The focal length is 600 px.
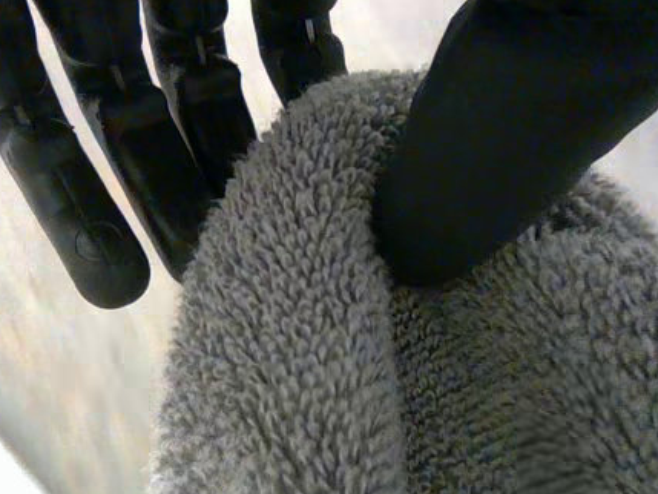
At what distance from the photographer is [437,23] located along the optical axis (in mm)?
532

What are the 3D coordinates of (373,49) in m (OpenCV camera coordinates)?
(0.037, -0.167, 0.531)

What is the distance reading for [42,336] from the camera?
0.50 meters

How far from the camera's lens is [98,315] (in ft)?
1.65

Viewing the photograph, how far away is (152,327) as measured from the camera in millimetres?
498

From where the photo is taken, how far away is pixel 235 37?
54.1 cm

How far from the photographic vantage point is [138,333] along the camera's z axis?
1.633 feet

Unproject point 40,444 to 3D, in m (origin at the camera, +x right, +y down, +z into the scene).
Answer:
(-0.248, 0.169, 0.486)

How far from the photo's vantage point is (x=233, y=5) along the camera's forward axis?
548 mm

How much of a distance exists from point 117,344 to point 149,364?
34 millimetres

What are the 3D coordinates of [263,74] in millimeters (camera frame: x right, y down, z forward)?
(-58, -150, 535)

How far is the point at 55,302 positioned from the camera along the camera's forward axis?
1.664 ft

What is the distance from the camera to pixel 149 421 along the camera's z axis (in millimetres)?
484
